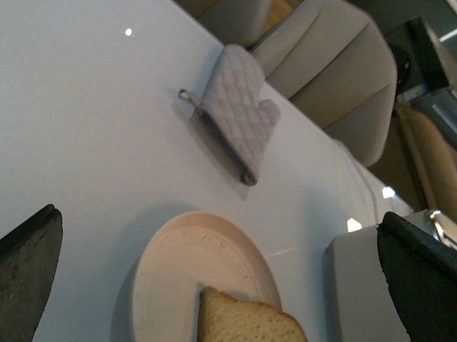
How much space is there between your fingertips and the bread?
A. 608 mm
B. 215 mm
C. 362 mm
Answer: C.
In 3D, how far are the fingertips from the plate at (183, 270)?
A. 201 mm
B. 345 mm
C. 590 mm
D. 1009 mm
Answer: B.
